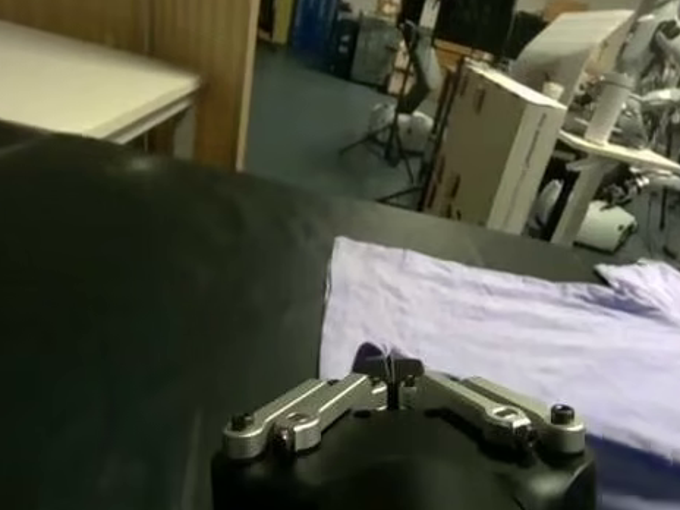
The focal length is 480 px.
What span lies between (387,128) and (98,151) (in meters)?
3.380

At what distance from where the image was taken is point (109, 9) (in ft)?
4.149

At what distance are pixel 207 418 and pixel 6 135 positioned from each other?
467 millimetres

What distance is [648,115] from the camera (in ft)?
8.376

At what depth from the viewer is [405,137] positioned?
3674mm

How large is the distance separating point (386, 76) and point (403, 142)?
2644 millimetres

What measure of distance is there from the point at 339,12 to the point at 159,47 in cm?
609.6

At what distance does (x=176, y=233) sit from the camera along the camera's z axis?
17.75 inches

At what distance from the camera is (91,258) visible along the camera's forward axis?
15.42 inches

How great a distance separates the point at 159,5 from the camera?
4.094ft

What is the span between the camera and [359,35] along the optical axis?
6.042 m

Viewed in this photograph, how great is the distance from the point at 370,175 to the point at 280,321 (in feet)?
9.344

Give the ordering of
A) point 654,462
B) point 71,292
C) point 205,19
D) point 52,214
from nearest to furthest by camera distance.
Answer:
1. point 654,462
2. point 71,292
3. point 52,214
4. point 205,19

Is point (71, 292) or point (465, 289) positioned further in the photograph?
point (465, 289)

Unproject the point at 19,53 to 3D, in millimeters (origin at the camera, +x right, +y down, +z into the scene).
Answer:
(-582, -367, 903)

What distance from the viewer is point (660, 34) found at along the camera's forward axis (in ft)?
7.691

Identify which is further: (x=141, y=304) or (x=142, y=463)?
(x=141, y=304)

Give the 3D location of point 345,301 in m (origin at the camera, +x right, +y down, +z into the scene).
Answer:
(0.005, 0.039, 0.407)

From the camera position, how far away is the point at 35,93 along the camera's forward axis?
2.410 ft

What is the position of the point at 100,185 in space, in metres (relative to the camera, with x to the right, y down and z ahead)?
(-0.242, -0.071, 0.501)

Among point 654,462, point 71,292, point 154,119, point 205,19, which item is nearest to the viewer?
point 654,462

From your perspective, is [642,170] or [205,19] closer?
[205,19]

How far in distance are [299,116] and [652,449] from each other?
402.9 centimetres
